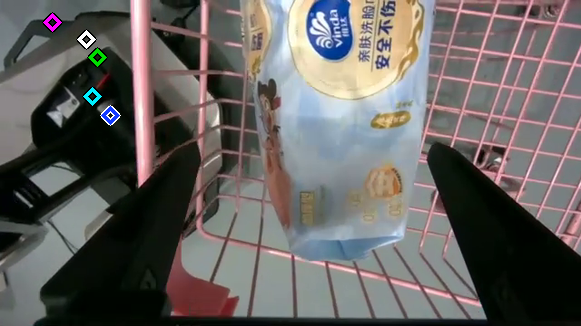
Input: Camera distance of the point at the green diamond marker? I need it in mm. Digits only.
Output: 658
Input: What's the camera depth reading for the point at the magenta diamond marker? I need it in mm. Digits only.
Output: 667
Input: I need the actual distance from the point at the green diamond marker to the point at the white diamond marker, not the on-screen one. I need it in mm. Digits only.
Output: 40
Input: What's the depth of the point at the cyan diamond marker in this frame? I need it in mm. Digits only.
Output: 709
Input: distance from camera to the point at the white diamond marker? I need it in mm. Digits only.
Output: 642
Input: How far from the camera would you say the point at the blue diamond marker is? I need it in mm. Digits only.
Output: 709
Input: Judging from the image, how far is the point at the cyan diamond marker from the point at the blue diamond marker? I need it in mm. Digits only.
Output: 62
